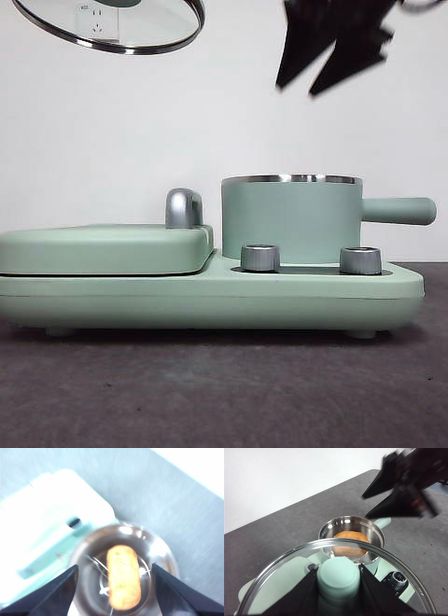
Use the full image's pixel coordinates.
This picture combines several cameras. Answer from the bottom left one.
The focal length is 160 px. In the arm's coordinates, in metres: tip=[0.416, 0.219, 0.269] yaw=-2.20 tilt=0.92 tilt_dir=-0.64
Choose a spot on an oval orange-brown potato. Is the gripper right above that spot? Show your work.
Oval orange-brown potato: pixel (122, 577)
Spot straight below the gripper: (112, 594)
Offset right in the image: about 0.013 m
Offset up in the image: about 0.022 m
Image right, in the arm's axes = (cos(yaw), sin(yaw)) = (cos(-2.20), sin(-2.20)) = (-0.589, -0.808)
Image up, in the arm's axes = (-sin(yaw), cos(yaw)) = (0.808, -0.589)
Move = offset right * image right + offset up * image up = 0.013 * (-0.589, -0.808) + 0.022 * (0.808, -0.589) = (0.010, -0.023) m
Goal = tip + move = (0.416, 0.219) + (0.010, -0.023) = (0.426, 0.196) m
Distance to move = sqrt(0.010^2 + (-0.023)^2) = 0.025 m
Lined up (within 0.02 m)? 0.025 >= 0.02, so no
